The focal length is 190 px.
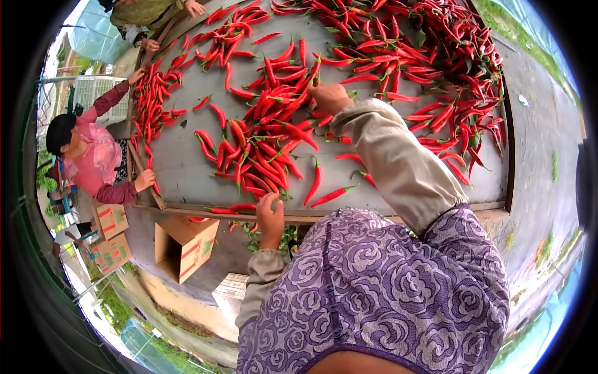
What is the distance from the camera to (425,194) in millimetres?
216

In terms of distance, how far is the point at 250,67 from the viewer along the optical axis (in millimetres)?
568

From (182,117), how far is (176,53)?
41.4cm

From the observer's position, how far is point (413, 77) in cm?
43.9

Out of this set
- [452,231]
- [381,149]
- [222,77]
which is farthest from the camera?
[222,77]

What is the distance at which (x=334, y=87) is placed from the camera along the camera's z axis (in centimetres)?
41.8

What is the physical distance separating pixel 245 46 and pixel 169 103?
474mm

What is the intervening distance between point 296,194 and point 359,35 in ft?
1.900

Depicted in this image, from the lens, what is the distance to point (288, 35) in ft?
1.662

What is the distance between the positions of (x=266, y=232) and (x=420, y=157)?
1.291ft

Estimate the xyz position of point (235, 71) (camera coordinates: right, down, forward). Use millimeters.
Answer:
(-240, -430, 584)

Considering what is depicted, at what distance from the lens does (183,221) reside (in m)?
1.341

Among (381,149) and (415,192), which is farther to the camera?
(381,149)

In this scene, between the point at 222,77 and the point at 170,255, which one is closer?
the point at 222,77

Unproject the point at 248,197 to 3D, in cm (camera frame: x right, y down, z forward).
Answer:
(-18.1, 3.4, 65.7)

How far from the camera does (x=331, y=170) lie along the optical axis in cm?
57.1

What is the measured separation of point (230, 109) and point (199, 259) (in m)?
1.445

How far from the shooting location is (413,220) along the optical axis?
0.233 metres

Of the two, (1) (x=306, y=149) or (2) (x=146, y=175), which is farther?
(2) (x=146, y=175)

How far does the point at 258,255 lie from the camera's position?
44.7 centimetres

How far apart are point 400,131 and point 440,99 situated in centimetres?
35.1

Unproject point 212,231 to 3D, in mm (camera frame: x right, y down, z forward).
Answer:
(-767, 379, 1516)

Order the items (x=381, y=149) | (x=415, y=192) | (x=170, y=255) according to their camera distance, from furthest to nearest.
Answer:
(x=170, y=255), (x=381, y=149), (x=415, y=192)
